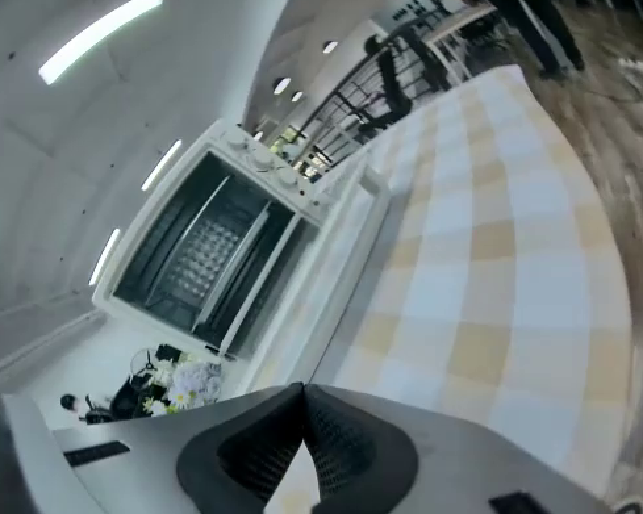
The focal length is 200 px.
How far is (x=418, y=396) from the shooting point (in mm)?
100

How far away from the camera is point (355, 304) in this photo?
0.195 metres

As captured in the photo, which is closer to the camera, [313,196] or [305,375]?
[305,375]

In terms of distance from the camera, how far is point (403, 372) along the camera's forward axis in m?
0.118

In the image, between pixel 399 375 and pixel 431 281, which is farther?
pixel 431 281

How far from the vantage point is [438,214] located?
17.7 cm

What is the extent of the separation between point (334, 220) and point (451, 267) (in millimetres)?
108

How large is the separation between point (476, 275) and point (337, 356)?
13.2cm

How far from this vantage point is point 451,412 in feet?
0.264

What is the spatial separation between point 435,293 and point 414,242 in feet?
0.200

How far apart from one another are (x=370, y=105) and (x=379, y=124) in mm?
222

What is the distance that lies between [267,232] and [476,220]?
35.2 cm

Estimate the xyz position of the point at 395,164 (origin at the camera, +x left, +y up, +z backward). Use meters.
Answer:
(-0.116, 0.145, -0.299)

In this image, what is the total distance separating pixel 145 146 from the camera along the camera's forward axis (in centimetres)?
315.8

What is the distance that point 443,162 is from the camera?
0.690 ft

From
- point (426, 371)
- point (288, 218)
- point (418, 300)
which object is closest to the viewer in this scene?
point (426, 371)

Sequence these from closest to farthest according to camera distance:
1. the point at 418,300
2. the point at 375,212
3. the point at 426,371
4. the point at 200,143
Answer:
the point at 426,371 < the point at 418,300 < the point at 375,212 < the point at 200,143

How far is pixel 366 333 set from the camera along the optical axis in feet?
0.535

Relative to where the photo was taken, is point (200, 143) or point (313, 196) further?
point (313, 196)

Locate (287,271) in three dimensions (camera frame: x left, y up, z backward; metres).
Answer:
(0.067, -0.028, -0.386)

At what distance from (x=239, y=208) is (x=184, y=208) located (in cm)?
10.7

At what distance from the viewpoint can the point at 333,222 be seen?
0.188 metres

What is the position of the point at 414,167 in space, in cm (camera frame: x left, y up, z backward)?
(-12.5, 12.2, -25.2)
